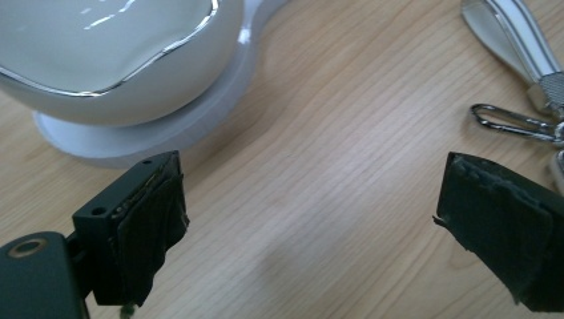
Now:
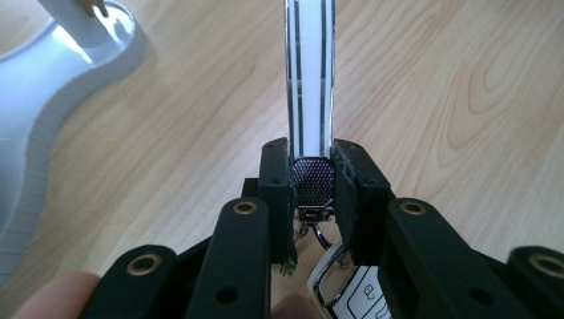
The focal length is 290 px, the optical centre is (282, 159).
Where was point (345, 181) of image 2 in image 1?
on the gripper
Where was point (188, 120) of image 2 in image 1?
[372, 19]
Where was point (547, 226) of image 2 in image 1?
out of view
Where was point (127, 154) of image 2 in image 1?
[319, 41]
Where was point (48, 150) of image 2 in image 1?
[258, 35]
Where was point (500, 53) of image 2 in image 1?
out of view
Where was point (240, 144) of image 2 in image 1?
[422, 37]
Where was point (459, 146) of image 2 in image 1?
out of view
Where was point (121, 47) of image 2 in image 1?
out of view
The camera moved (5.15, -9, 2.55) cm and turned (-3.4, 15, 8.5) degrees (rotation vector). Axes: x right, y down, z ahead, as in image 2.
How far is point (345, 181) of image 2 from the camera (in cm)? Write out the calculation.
Same point in image 1: it moves with the camera, so can't triangulate
Depth by eye ≈ 8.8 cm
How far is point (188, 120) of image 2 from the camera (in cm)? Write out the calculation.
Same point in image 1: (372, 19)
Lens distortion: small
Without the rotation = (372, 19) rotated by (3.4, -15, -8.5) degrees = (273, -4)
Shift in y = -4 - 120 = -124 px
Pixels from centre = -4 - 159 = -163 px
Depth = (focal length * move down - pixels from centre * move ahead) / shift = (290 * (-9) - (-163) * 2.55) / (-124) = (-2610 - (-415.65)) / (-124) = -2194.35 / (-124) = 17.7 cm
